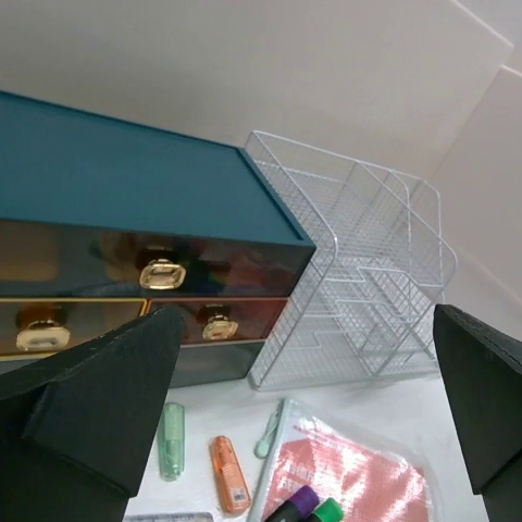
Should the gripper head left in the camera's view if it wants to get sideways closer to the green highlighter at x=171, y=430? Yes.
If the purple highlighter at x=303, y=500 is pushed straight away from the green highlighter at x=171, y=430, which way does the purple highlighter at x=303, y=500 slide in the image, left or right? Right.
